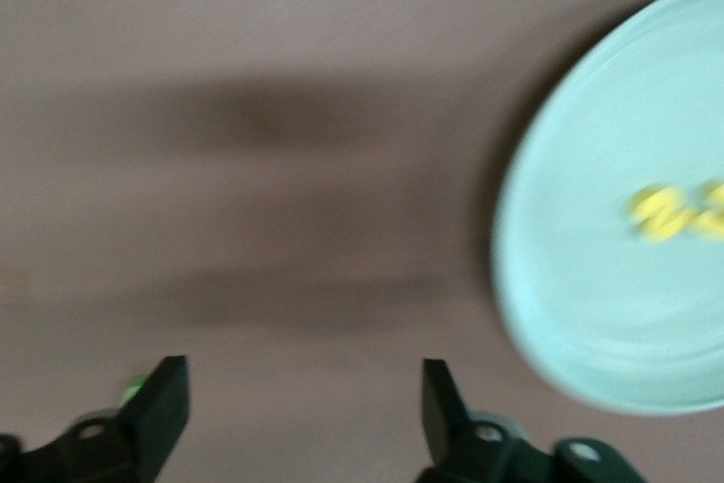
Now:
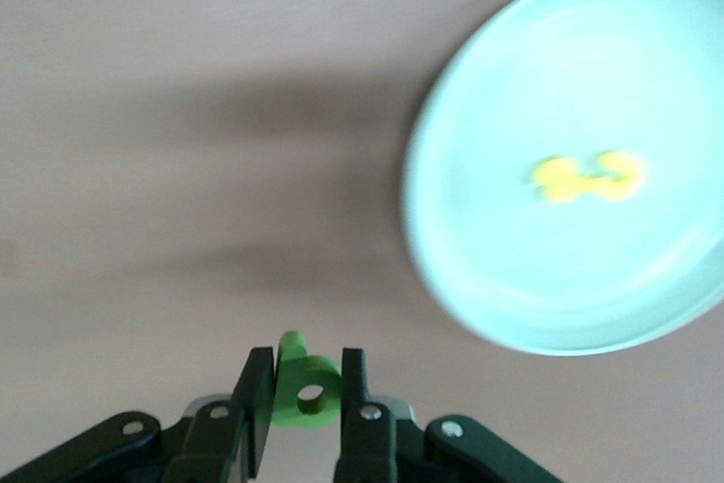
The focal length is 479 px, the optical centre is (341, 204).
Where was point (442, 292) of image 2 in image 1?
[526, 335]
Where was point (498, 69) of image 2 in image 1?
[606, 85]
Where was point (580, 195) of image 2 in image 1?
[679, 230]
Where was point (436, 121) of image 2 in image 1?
[536, 141]
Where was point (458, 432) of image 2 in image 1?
on the gripper
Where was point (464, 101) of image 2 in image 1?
[565, 120]
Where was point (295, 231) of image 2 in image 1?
[357, 258]
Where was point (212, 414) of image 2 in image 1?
on the gripper
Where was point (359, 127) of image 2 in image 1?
[440, 144]
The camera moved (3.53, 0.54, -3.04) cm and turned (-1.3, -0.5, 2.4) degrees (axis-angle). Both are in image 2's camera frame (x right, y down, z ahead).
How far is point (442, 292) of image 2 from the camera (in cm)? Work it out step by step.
Same point in image 1: (526, 335)
Lens distortion: small
Corrected for the turn = (526, 335) rotated by (1.3, 0.5, -2.4) degrees = (535, 316)
Disparity in x = 535 − 442 = 93 px
Pixels from centre = 535 − 341 = 194 px
Depth = (focal length × move right − pixels from centre × move ahead) ÷ disparity = (479 × 3.53 − 194 × (-3.04)) ÷ 93 = (1690.87 − (-589.76)) ÷ 93 = 2280.63 ÷ 93 = 24.5 cm
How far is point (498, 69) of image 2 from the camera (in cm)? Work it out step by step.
Same point in image 1: (606, 85)
Lens distortion: small
Corrected for the turn = (606, 85) rotated by (1.3, 0.5, -2.4) degrees = (608, 62)
Disparity in x = 608 − 498 = 110 px
Pixels from centre = 608 − 341 = 267 px
Depth = (focal length × move right − pixels from centre × move ahead) ÷ disparity = (479 × 3.53 − 267 × (-3.04)) ÷ 110 = (1690.87 − (-811.68)) ÷ 110 = 2502.55 ÷ 110 = 22.8 cm
